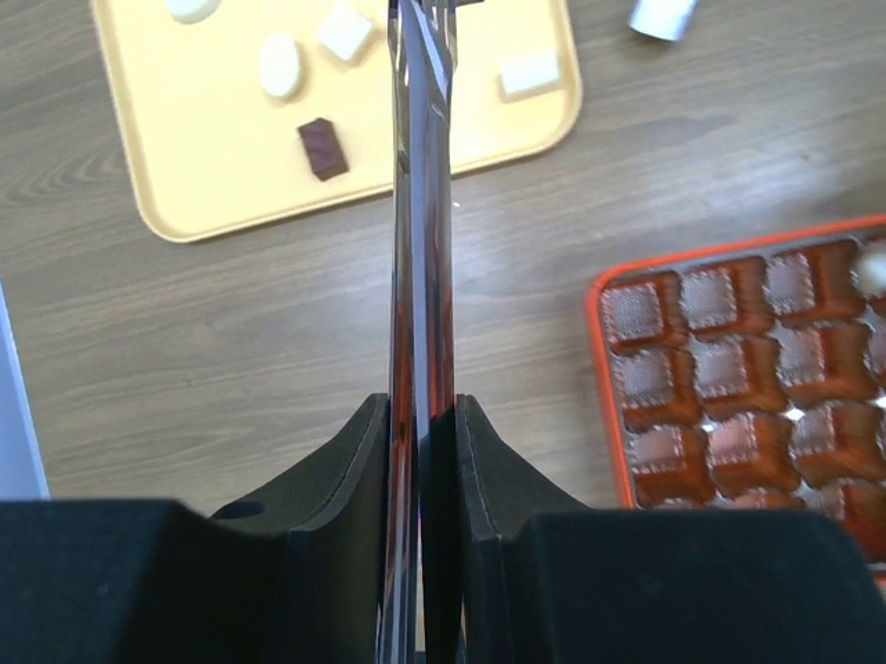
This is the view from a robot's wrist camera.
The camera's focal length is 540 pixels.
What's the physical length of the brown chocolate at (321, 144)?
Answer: 0.036 m
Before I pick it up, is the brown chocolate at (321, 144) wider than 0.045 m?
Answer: no
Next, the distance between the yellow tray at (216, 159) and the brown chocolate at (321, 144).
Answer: 0.086 m
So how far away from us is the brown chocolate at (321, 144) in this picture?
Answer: 0.345 m
